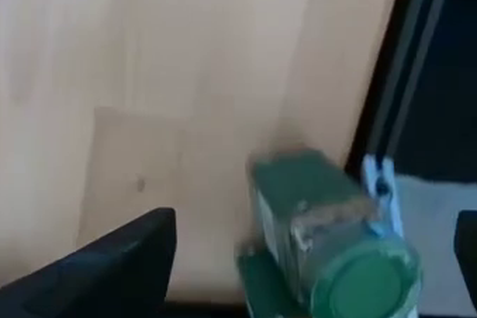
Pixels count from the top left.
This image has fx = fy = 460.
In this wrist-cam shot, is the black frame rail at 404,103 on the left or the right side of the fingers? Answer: Hmm, right.
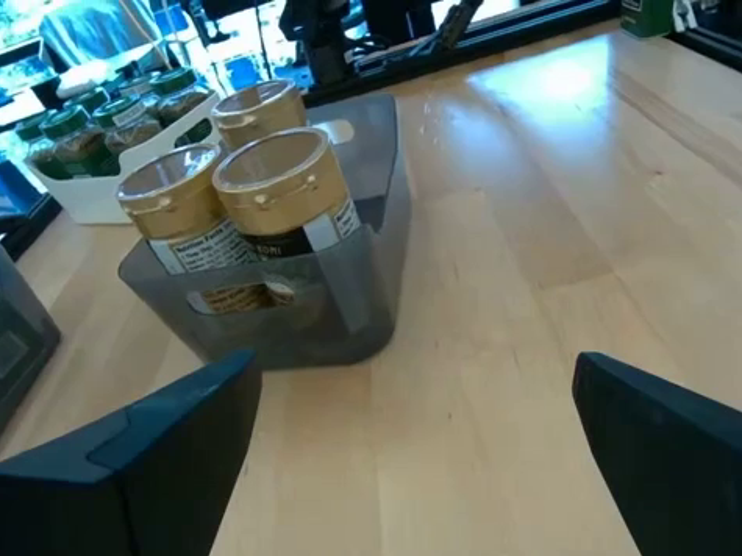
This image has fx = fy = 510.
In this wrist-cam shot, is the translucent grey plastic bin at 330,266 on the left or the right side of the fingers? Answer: Hmm, left.
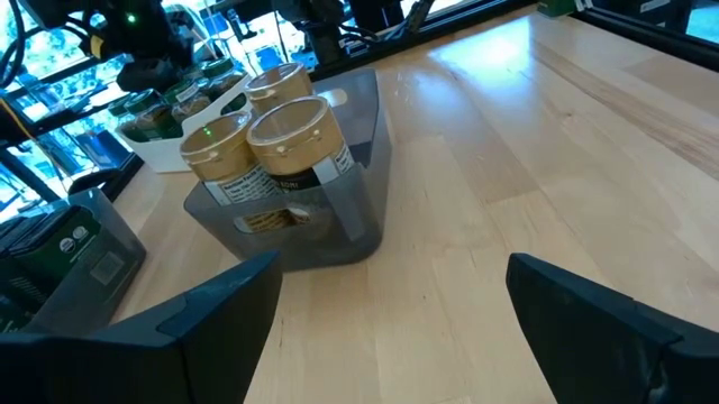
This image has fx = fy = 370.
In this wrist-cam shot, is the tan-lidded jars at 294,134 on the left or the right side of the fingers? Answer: Hmm, left.
